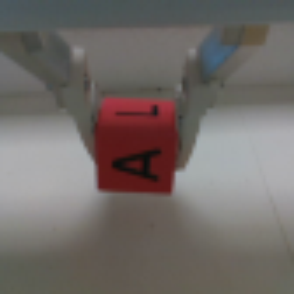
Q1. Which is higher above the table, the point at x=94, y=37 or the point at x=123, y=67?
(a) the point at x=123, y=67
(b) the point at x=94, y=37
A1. (b)

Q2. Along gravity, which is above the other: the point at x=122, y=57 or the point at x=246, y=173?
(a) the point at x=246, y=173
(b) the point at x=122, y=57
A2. (b)

